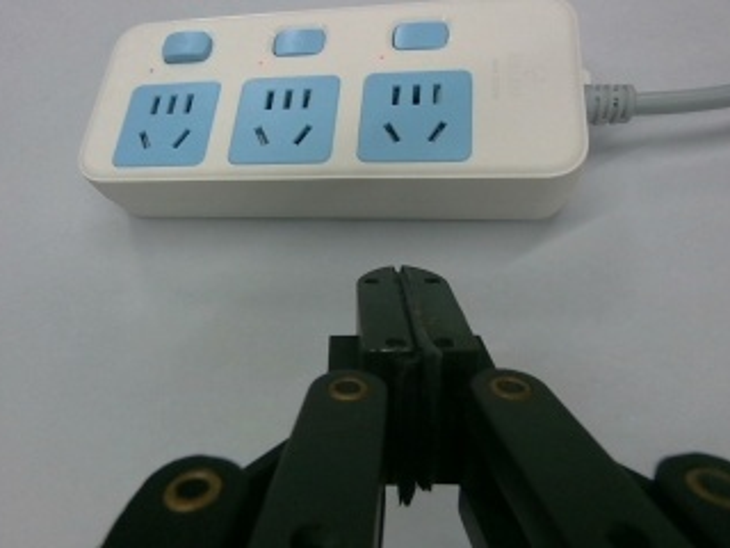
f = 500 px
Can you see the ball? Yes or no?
No
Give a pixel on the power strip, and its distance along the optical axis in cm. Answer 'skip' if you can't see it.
x=343, y=108, 15.8 centimeters
